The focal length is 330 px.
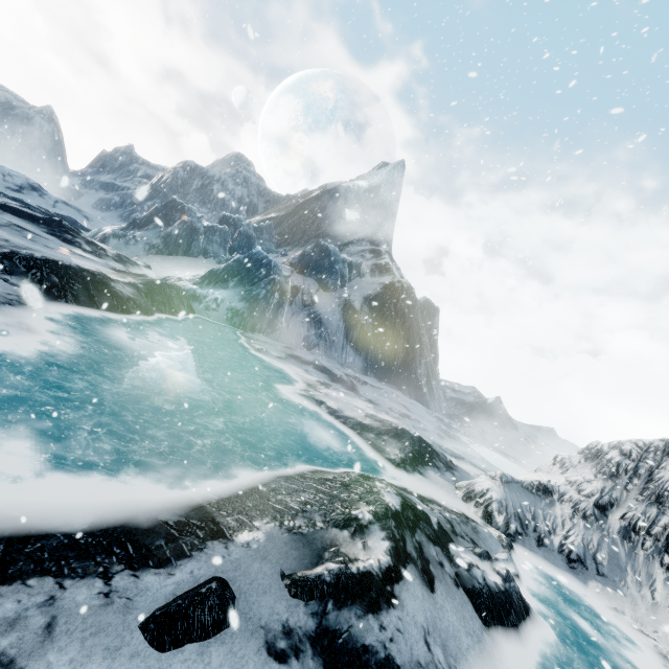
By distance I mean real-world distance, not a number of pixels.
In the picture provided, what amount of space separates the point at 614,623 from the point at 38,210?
1738 inches

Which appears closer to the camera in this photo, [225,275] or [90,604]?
[90,604]

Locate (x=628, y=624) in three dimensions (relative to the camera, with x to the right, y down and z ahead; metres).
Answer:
(6.54, 6.44, 7.43)

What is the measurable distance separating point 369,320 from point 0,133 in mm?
101389

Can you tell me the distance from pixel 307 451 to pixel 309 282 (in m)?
24.2

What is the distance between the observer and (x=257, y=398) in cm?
1104

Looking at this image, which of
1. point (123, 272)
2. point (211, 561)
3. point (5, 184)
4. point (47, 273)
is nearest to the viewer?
point (211, 561)

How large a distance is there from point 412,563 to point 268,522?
7.14 feet

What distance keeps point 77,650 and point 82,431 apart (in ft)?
12.6

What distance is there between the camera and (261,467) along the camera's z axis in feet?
22.1

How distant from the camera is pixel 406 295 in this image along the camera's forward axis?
114ft

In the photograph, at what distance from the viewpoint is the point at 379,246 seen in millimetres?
45406

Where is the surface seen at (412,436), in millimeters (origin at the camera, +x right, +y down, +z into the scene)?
(2872, 3759, 12336)

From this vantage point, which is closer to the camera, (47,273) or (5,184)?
(47,273)

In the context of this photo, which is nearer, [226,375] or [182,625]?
[182,625]

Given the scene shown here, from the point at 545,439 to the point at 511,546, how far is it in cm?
5394

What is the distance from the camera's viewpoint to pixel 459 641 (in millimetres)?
4332

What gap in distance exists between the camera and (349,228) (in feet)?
160

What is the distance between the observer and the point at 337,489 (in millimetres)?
5750

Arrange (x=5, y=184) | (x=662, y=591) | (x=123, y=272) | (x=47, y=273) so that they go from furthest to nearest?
1. (x=5, y=184)
2. (x=123, y=272)
3. (x=47, y=273)
4. (x=662, y=591)

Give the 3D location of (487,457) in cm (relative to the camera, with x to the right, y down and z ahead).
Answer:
(1023, 820, 2234)

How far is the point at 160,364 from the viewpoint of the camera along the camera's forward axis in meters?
10.1

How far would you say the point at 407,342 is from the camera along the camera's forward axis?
3244 cm
